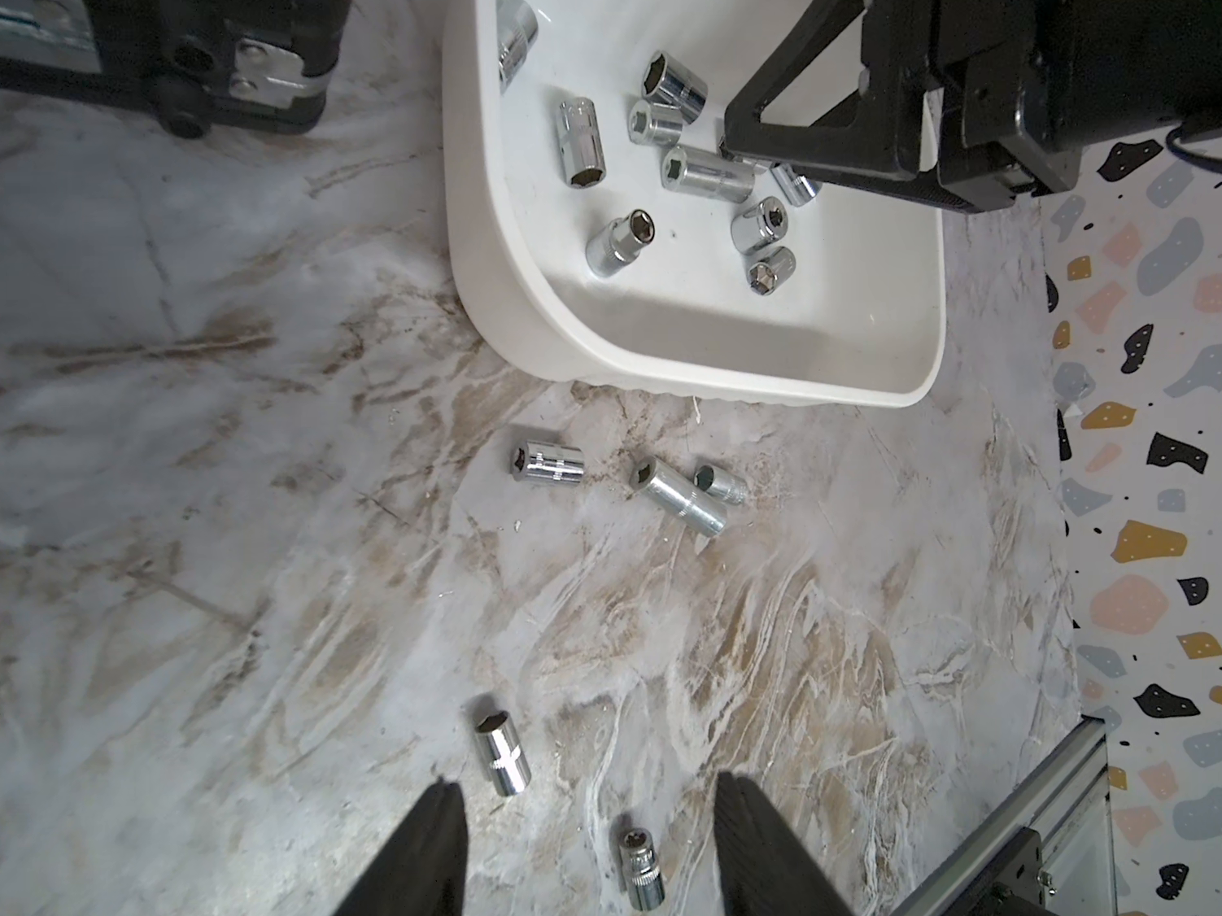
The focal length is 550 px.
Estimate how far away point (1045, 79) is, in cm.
14.6
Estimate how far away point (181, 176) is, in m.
0.16
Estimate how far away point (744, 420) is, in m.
0.28
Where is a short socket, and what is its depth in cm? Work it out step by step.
Pixel: (757, 228)
Endpoints: (733, 241), (786, 210)
Apparent size = √((786 − 733)² + (241 − 210)²) = 61 px
Physical size ≈ 2.9 cm
Depth = focal length × physical size / apparent size = 550 × 2.9 / 61 = 26.1 cm
